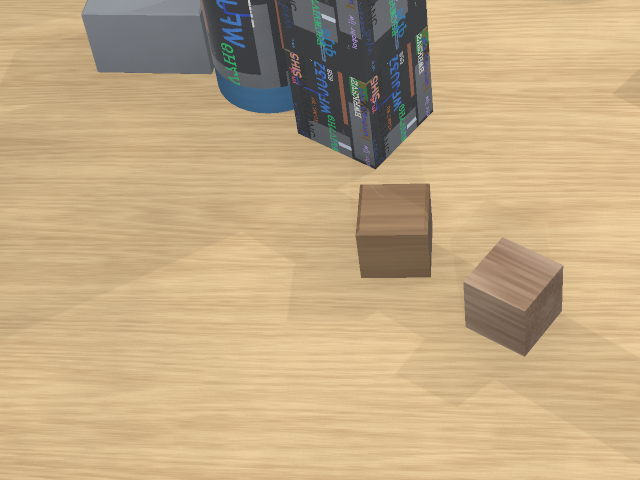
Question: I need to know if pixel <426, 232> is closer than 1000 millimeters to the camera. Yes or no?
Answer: Yes

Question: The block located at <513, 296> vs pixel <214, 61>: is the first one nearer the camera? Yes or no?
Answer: Yes

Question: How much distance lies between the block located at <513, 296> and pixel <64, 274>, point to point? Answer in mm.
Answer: 193 millimeters

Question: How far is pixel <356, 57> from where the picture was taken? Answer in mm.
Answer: 571 millimeters

